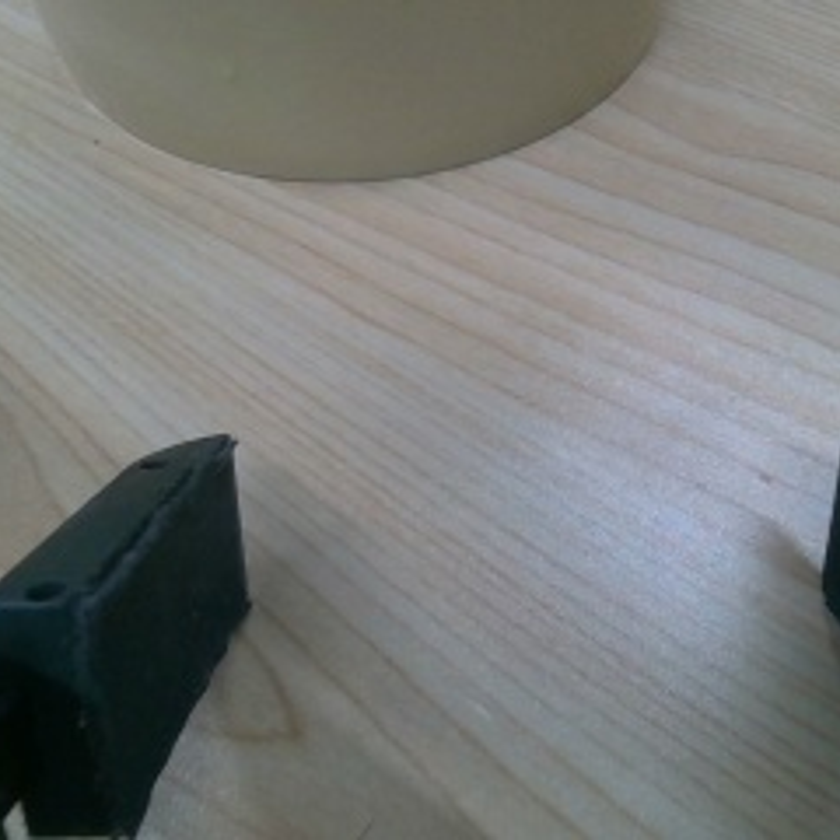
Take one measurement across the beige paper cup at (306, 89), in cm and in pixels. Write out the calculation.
Actual size ≈ 9.8 cm
Edges: (85, 89), (610, 89)
Apparent size = 610 - 85 = 525 px
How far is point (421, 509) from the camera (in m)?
0.106
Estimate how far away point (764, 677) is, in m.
0.096
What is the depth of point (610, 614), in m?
0.099
